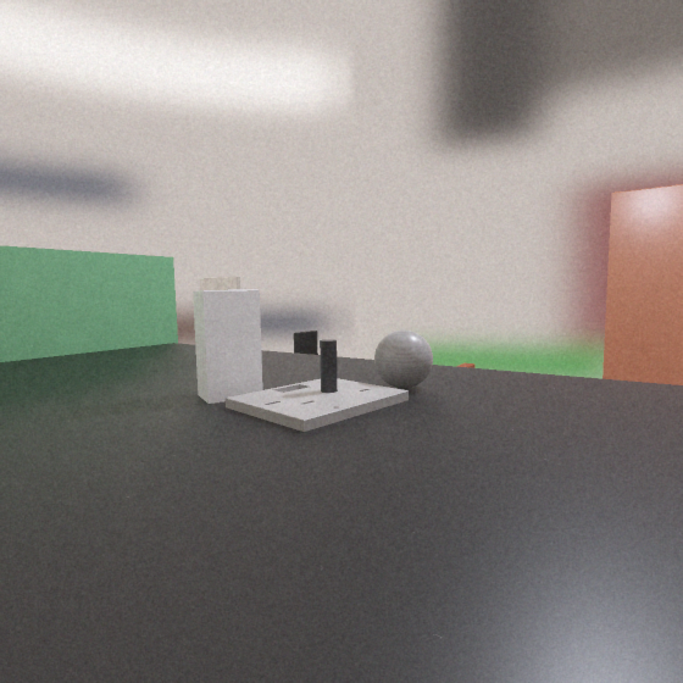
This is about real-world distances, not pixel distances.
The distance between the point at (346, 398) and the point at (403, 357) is 8.9 cm.
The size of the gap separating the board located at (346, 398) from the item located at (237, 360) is 0.9 cm.
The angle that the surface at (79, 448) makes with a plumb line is 90°.
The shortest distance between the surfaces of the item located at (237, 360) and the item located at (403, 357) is 12.7 cm.
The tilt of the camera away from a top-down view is 84°.
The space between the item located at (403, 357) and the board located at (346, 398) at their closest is 1.8 cm.
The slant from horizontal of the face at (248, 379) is 90°.
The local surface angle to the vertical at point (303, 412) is 89°.
